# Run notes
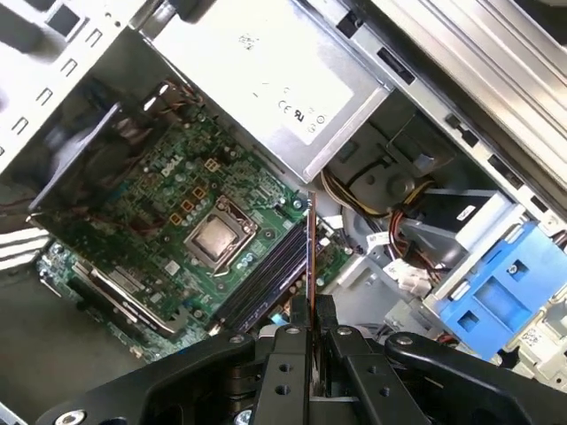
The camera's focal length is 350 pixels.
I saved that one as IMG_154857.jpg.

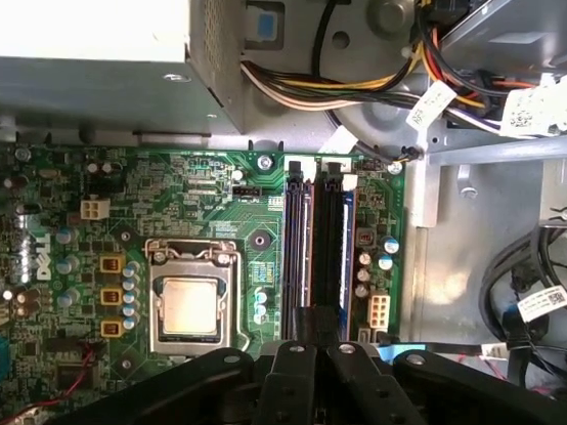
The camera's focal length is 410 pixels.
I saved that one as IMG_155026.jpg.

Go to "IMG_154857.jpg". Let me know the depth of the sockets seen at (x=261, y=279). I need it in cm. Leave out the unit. 36.4
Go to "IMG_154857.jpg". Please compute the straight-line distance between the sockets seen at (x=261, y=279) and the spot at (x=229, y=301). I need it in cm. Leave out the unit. 4.2
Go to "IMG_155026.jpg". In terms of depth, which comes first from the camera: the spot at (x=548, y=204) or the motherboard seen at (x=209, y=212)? spot at (x=548, y=204)
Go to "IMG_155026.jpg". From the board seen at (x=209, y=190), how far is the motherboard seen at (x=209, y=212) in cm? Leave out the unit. 1.2
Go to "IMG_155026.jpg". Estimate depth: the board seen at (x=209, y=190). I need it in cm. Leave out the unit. 22.4
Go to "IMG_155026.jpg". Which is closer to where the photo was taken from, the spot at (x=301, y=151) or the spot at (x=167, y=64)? spot at (x=167, y=64)
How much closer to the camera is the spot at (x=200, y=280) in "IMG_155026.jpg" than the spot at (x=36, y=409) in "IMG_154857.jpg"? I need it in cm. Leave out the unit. 3.5
